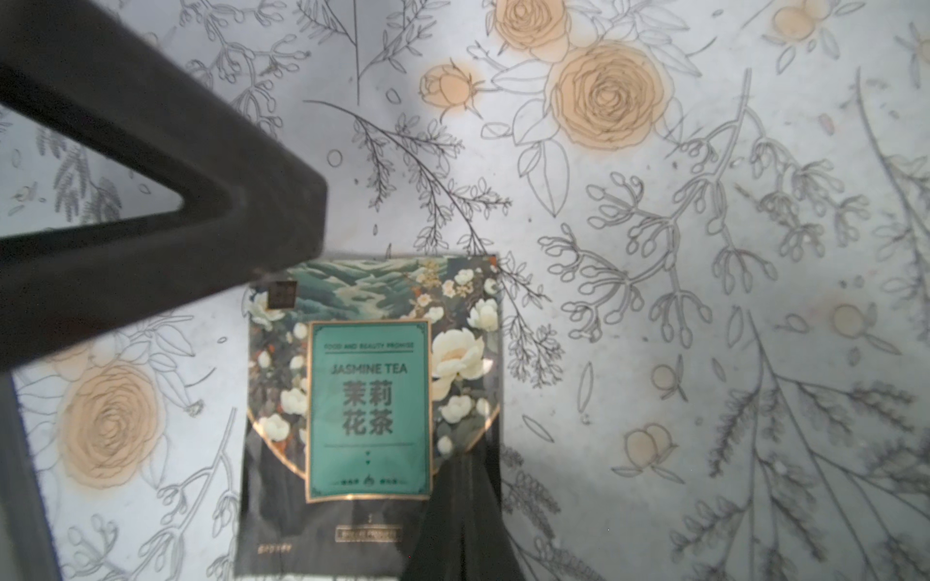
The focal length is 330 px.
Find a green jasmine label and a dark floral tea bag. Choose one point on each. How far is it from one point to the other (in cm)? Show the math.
Green jasmine label: at (369, 430), depth ≈ 10.2 cm
Dark floral tea bag: at (376, 337), depth ≈ 10.6 cm
Difference in the image plane ≈ 2.6 cm
Depth difference = 10.6 − 10.2 = 0.4 cm
Straight-line distance = √(difference in the image plane² + depth difference²) = √(2.6² + 0.4²) = 2.6 cm
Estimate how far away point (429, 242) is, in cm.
11.2
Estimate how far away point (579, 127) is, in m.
0.112
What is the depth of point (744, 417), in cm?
9.4
